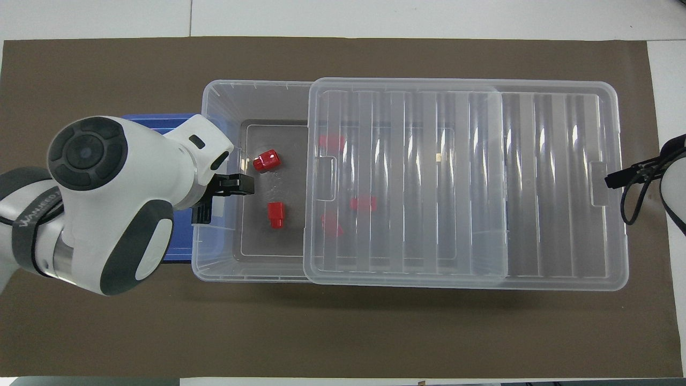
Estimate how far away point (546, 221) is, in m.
0.691
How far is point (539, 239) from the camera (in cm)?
65.7
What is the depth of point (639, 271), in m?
0.839
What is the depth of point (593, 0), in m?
0.916
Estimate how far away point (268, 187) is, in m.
0.857
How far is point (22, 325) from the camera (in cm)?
81.9
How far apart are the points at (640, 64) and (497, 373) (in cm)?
80.8
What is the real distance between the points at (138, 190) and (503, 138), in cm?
61.7
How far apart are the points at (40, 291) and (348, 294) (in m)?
0.703
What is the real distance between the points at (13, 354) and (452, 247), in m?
0.970
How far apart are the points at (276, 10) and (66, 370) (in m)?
0.962
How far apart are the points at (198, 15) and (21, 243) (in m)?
0.755
